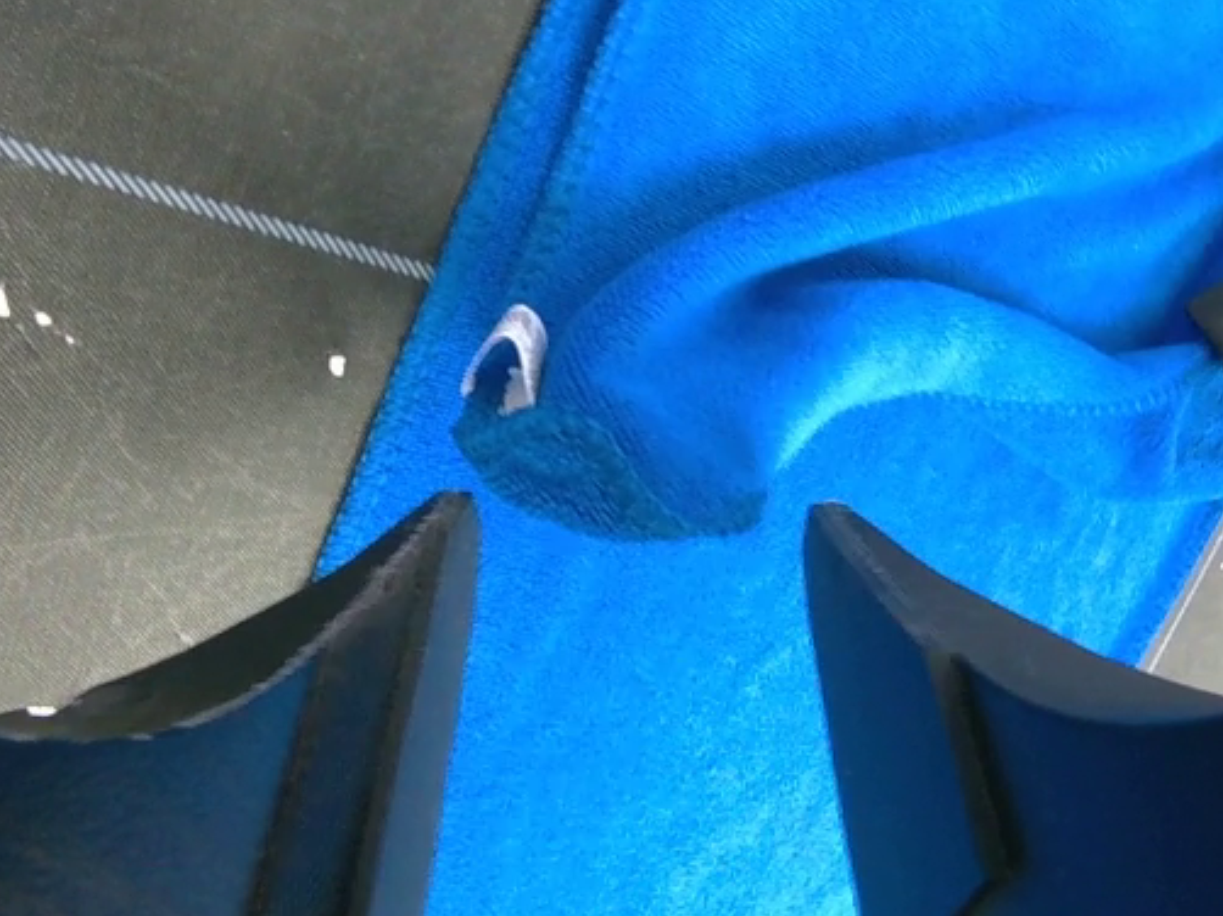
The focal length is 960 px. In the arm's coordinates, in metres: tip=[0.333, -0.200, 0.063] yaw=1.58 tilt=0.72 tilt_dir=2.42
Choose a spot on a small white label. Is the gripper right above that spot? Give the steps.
Small white label: pixel (520, 327)
Spot straight below the gripper: (638, 521)
Offset right in the image ~ -0.008 m
Offset up in the image ~ 0.026 m
Image right, in the arm's axes = (cos(yaw), sin(yaw)) = (cos(1.58), sin(1.58)) = (-0.009, 1.000)
Image up, in the arm's axes = (-sin(yaw), cos(yaw)) = (-1.000, -0.009)
Move = offset right * image right + offset up * image up = -0.008 * (-0.009, 1.000) + 0.026 * (-1.000, -0.009) = (-0.026, -0.008) m
New position = tip + move = (0.333, -0.200) + (-0.026, -0.008) = (0.307, -0.208) m
Length of the move = sqrt((-0.026)**2 + (-0.008)**2) = 0.027 m
Lined up (within 0.02 m)? 0.027 >= 0.02, so no
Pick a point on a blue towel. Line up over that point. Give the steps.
Blue towel: pixel (892, 120)
Spot straight below the gripper: (638, 521)
Offset right in the image ~ 0.085 m
Offset up in the image ~ 0.055 m
Image right, in the arm's axes = (cos(yaw), sin(yaw)) = (cos(1.58), sin(1.58)) = (-0.009, 1.000)
Image up, in the arm's axes = (-sin(yaw), cos(yaw)) = (-1.000, -0.009)
Move = offset right * image right + offset up * image up = 0.085 * (-0.009, 1.000) + 0.055 * (-1.000, -0.009) = (-0.056, 0.085) m
New position = tip + move = (0.333, -0.200) + (-0.056, 0.085) = (0.277, -0.115) m
Length of the move = sqrt((-0.056)**2 + 0.085**2) = 0.102 m
Already lined up (within 0.02 m)? 0.102 >= 0.02, so no
